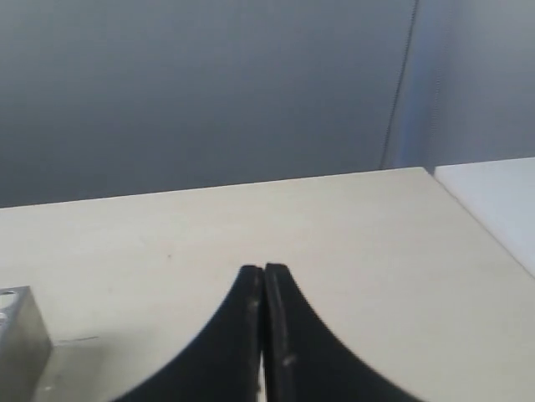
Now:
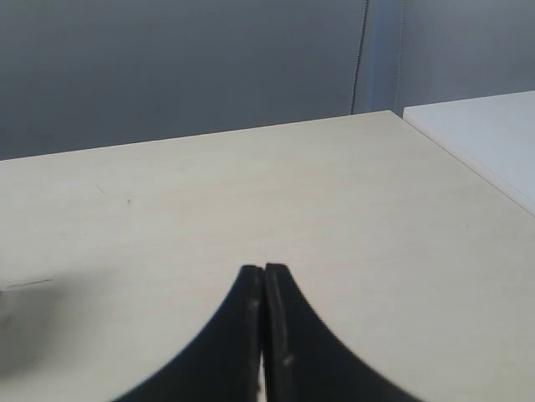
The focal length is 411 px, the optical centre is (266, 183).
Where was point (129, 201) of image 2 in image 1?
[169, 255]
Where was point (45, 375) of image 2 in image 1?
out of view
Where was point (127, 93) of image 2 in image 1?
[169, 136]
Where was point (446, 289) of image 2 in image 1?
[466, 378]
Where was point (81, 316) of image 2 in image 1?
[127, 378]
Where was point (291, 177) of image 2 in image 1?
[321, 240]
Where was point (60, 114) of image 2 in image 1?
[107, 154]
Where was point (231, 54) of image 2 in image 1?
[268, 104]
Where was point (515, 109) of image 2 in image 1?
out of view
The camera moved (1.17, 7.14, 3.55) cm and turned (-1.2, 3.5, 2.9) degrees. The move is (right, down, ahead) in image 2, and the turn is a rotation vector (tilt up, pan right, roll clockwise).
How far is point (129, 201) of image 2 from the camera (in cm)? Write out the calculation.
Match in image 1: (169, 255)
Lens distortion: small
With the camera's turn undone = (169, 255) rotated by (1.2, -3.5, -2.9) degrees = (146, 253)
Disparity in y = 253 - 201 = 52 px
Pixels from centre = 253 - 183 = 70 px
Depth = (focal length * move down - pixels from centre * move ahead) / disparity = (411 * 7.14 - 70 * 3.55) / 52 = (2934.54 - 248.5) / 52 = 2686.04 / 52 = 51.7 cm
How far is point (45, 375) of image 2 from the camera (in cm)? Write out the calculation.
Match in image 1: out of view, so can't triangulate
Depth ≈ 31.5 cm
